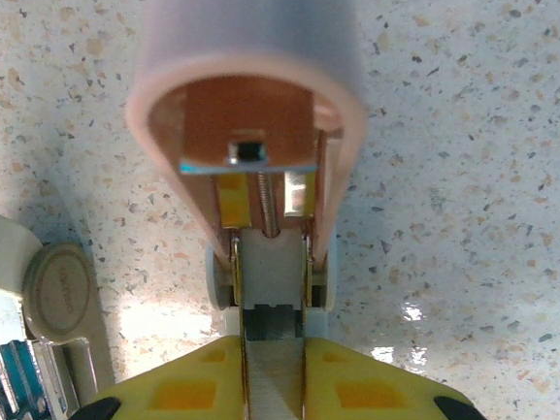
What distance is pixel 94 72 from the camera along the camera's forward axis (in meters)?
0.097

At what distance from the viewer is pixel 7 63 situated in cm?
9.8

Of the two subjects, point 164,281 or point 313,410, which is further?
point 164,281

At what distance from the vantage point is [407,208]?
0.099 metres

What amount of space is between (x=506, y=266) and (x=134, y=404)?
9.4 centimetres

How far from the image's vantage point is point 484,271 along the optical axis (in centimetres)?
10.1

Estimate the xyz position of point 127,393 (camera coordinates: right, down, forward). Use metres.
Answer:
(-0.026, 0.032, 0.064)

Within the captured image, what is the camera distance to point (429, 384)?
0.066 meters

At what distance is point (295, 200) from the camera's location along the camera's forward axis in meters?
0.069

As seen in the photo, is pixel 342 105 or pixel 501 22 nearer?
pixel 342 105

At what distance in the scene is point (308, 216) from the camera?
7.3 centimetres

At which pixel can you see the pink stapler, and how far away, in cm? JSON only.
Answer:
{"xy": [248, 107], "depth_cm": 4.7}

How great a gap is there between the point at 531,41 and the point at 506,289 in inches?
2.43

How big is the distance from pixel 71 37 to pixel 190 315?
81 millimetres

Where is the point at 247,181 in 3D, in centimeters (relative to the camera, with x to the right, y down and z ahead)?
(-0.6, -0.5, 6.7)

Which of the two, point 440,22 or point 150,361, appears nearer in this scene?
point 440,22

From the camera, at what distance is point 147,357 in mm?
111

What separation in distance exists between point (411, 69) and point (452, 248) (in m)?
0.047
